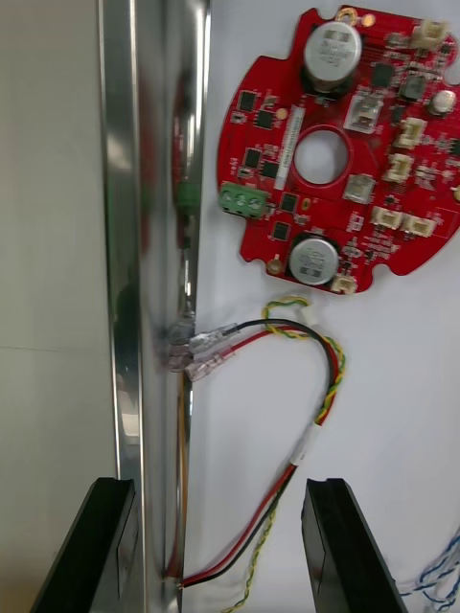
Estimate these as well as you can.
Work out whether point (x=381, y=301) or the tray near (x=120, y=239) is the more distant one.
point (x=381, y=301)
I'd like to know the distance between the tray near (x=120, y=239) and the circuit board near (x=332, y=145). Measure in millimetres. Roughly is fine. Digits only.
82
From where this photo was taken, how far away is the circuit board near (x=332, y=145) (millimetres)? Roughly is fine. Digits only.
136
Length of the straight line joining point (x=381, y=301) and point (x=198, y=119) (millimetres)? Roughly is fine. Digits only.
100
